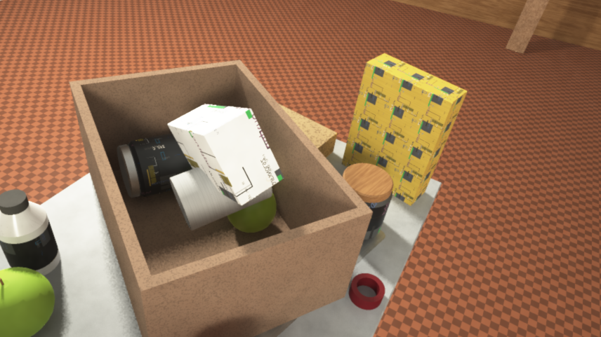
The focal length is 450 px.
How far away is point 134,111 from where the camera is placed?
0.704 meters

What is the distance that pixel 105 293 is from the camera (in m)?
0.583

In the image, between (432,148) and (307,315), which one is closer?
(307,315)

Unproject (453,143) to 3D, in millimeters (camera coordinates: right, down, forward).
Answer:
(791, -127, 2322)

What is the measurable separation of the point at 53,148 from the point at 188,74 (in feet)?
4.818

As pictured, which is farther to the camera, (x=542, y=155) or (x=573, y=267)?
(x=542, y=155)

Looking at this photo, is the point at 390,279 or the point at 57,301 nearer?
the point at 57,301

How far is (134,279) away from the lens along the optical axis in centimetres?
43.4

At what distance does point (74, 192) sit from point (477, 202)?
1.718 metres

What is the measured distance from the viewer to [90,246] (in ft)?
2.086

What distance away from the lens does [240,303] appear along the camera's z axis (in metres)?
0.498

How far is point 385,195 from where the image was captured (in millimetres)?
655

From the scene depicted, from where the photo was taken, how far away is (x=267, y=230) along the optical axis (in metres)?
0.698

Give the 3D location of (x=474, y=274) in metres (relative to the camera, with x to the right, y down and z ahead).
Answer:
(0.649, 0.397, 1.670)

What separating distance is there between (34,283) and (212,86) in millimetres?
388

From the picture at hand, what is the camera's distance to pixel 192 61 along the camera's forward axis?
2625 mm

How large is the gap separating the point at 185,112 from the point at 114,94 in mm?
119
